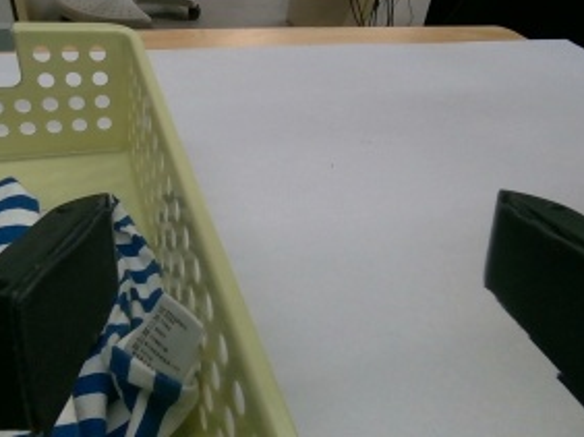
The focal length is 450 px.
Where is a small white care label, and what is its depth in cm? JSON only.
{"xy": [168, 334], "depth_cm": 15.8}
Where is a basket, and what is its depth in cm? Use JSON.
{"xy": [71, 131], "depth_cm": 28.3}
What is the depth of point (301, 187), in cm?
30.1
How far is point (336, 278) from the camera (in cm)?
24.7
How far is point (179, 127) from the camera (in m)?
0.336
